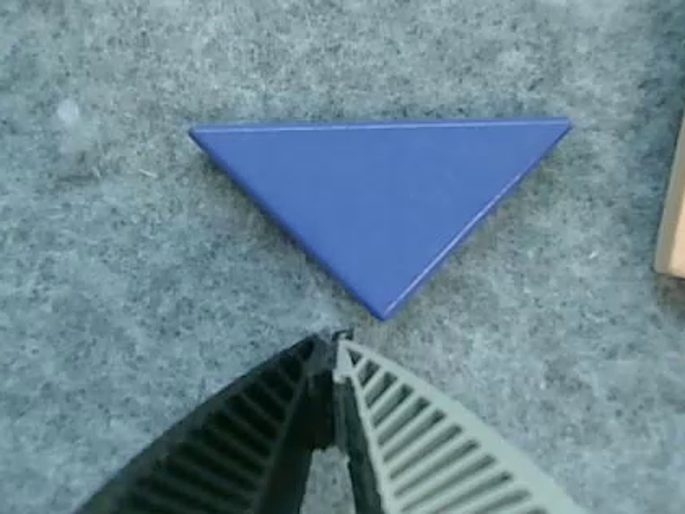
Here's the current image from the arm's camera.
which is nearer, point (199, 505) or point (563, 96)
=> Point (199, 505).
Give an estimate of the distance between the blue triangle near (383, 199) and point (563, 96). A rough figure will do.
=> 0.04 m.
What distance separates the blue triangle near (383, 199) from the camera? A rough figure will do.
=> 0.12 m.
Is the separation between point (601, 438) and the camera under 0.1 m?
=> No.
What distance is point (425, 161) from the camera at? A rough figure will do.
=> 0.12 m.
Camera distance of point (379, 321)? A rough figure will do.
=> 0.13 m.
i need the depth for point (114, 56)
A rough figure will do.
=> 0.13 m.
Let me know whether point (583, 108) is farther from the camera than 0.1 m.
=> Yes.
